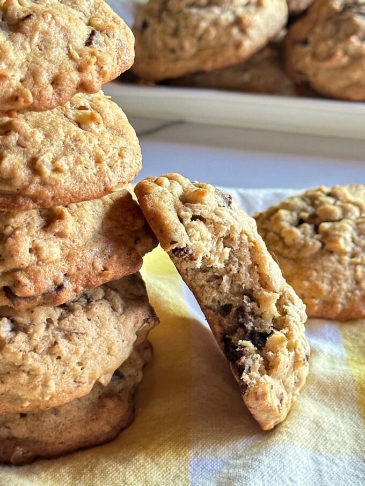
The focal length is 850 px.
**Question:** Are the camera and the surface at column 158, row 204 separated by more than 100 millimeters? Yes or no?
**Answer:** Yes

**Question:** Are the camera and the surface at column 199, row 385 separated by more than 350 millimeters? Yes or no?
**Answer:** No

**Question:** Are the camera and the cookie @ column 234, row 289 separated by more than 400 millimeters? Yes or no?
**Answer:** No

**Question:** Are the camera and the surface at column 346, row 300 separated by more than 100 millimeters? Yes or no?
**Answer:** Yes

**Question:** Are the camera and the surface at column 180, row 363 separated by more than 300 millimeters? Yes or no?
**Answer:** No

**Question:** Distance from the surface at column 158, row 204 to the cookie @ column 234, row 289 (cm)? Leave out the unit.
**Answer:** 3.1

